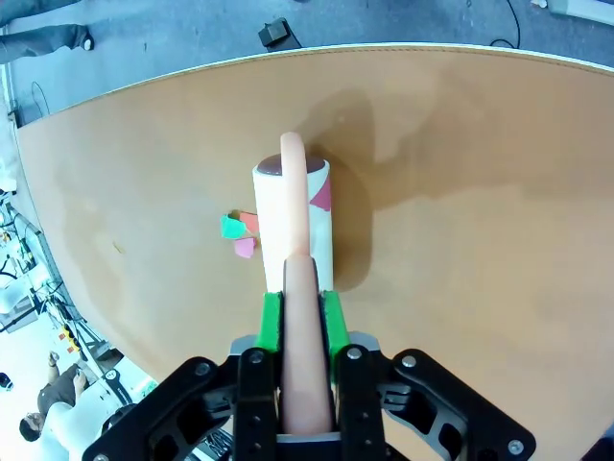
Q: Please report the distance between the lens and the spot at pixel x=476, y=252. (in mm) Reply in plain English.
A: Measured from the camera, the spot at pixel x=476, y=252 is 190 mm away.
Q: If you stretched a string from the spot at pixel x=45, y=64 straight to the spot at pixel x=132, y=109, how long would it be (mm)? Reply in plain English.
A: Measured in 3D, the distance from the spot at pixel x=45, y=64 to the spot at pixel x=132, y=109 is 3234 mm.
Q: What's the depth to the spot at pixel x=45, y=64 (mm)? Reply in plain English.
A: Looking through the camera, the spot at pixel x=45, y=64 is about 2215 mm away.
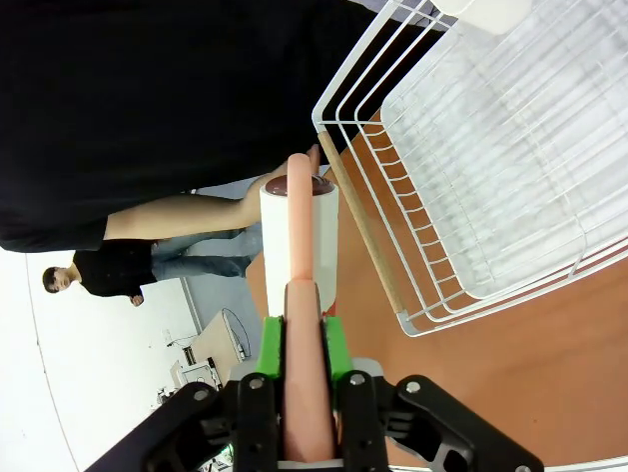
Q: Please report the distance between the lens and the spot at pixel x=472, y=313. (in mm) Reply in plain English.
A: Measured from the camera, the spot at pixel x=472, y=313 is 459 mm away.
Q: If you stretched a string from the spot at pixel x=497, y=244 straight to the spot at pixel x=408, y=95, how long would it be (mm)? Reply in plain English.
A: Measured in 3D, the distance from the spot at pixel x=497, y=244 to the spot at pixel x=408, y=95 is 242 mm.
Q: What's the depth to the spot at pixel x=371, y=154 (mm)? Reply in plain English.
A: Looking through the camera, the spot at pixel x=371, y=154 is about 580 mm away.
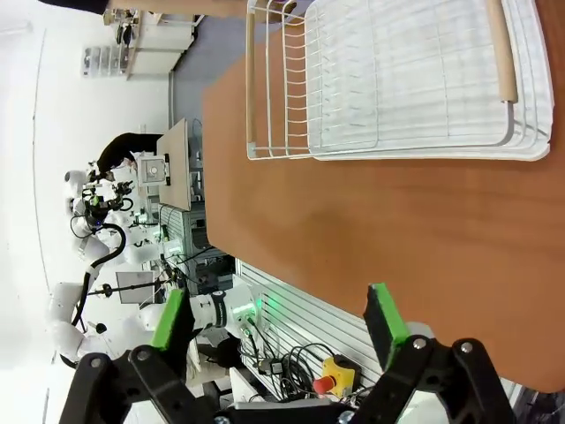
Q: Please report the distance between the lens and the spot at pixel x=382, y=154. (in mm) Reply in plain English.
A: Measured from the camera, the spot at pixel x=382, y=154 is 460 mm away.
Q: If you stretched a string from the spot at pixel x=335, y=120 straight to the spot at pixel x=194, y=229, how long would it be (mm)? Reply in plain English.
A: Measured in 3D, the distance from the spot at pixel x=335, y=120 to the spot at pixel x=194, y=229 is 1774 mm.
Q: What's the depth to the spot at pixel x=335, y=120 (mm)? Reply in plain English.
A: Looking through the camera, the spot at pixel x=335, y=120 is about 550 mm away.
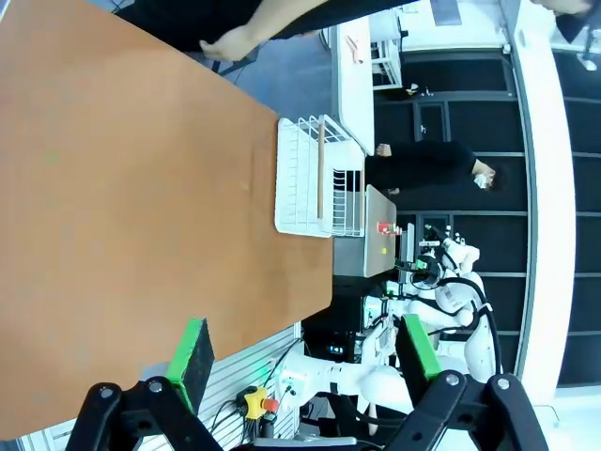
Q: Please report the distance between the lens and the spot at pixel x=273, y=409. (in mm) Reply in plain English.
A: Measured from the camera, the spot at pixel x=273, y=409 is 856 mm away.
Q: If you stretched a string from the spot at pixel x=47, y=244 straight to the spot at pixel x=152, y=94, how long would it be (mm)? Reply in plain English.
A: Measured in 3D, the distance from the spot at pixel x=47, y=244 to the spot at pixel x=152, y=94 is 277 mm.
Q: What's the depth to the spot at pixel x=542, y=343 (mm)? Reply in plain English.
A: Looking through the camera, the spot at pixel x=542, y=343 is about 3084 mm away.
